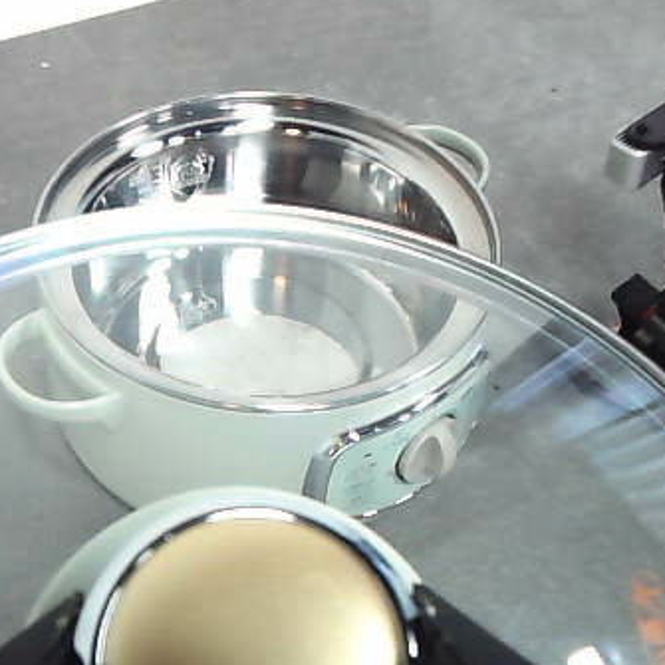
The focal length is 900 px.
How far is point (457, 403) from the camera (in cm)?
43.3
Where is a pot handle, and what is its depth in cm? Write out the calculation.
Pixel: (32, 326)
Endpoints: (23, 408), (74, 362)
Size in pixels = sqrt((74 - 23)**2 + (408 - 362)**2) = 69 px
True size ~ 3.3 cm
Distance = focal length * true size / size in pixels = 900 * 3.3 / 69 = 43.0 cm
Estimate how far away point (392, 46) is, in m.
0.810
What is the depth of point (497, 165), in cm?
71.1
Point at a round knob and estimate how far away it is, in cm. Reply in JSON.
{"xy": [255, 658], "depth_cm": 10.3}
